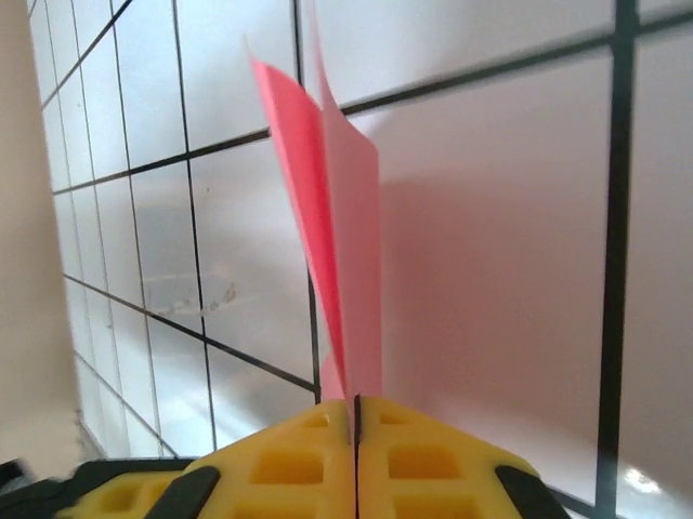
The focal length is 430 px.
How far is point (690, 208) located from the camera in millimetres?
76

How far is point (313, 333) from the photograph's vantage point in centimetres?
16.3

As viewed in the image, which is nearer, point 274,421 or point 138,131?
point 274,421

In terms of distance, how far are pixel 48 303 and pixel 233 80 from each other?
0.52 m

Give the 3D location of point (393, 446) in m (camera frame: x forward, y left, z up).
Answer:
(0.069, -0.008, -0.030)

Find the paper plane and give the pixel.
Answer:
(349, 249)

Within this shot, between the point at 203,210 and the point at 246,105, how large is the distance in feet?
0.21

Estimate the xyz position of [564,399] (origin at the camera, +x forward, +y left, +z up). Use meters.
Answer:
(0.096, -0.050, -0.031)

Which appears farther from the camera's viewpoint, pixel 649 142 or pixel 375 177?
pixel 375 177

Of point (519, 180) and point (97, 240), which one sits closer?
point (519, 180)

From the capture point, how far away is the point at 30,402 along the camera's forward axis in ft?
1.83

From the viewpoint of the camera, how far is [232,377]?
22.0 centimetres

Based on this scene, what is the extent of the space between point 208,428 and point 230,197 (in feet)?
0.47

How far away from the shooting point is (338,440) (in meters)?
0.07

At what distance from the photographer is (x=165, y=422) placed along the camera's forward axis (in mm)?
310

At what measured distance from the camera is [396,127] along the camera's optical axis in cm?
12.2

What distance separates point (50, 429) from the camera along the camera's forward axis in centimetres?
57.5

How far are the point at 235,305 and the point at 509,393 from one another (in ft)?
0.45
